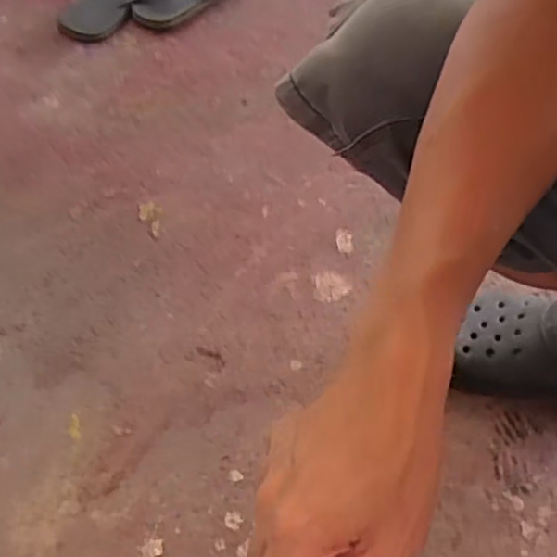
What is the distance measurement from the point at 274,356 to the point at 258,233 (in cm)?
16.3

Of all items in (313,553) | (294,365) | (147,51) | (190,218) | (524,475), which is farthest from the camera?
(147,51)

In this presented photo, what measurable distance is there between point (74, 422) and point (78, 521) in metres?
0.096

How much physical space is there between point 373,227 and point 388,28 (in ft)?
1.385

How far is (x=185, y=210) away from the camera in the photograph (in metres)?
0.787

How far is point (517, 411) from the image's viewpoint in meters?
0.656

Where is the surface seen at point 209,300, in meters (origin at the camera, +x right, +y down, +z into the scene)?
(-0.076, 0.025, 0.723)

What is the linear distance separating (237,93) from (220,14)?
159 millimetres

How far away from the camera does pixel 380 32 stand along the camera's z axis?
373 mm

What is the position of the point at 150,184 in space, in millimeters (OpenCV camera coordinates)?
(-156, -114, 806)

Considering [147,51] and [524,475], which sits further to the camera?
[147,51]

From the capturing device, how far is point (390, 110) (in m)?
0.375

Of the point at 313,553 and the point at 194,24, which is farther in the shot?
the point at 194,24

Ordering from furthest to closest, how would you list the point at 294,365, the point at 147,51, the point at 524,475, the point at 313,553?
the point at 147,51 → the point at 294,365 → the point at 524,475 → the point at 313,553

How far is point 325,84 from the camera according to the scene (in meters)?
0.387

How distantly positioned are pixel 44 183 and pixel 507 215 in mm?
649

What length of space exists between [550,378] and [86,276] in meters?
0.496

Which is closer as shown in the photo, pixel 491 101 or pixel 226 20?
pixel 491 101

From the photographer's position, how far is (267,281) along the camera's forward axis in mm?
737

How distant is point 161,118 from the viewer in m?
0.882

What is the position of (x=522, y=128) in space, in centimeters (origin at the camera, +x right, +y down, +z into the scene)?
(11.2, -6.9, 30.3)

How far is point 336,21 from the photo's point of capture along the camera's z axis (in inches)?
16.61

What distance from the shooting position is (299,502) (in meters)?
0.299
